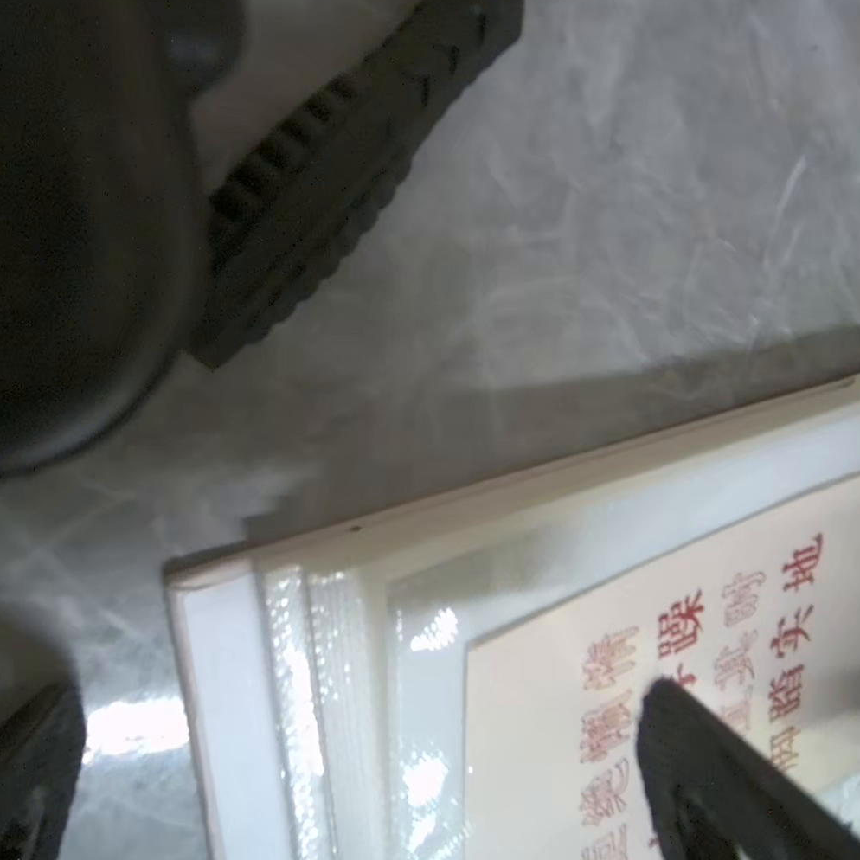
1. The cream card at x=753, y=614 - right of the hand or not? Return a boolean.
true
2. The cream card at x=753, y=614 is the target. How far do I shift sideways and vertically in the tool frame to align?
11.3 centimetres right and 4.0 centimetres down.
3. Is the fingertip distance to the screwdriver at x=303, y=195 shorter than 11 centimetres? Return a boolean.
true
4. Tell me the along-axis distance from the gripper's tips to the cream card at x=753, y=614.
Roughly 5.8 centimetres.
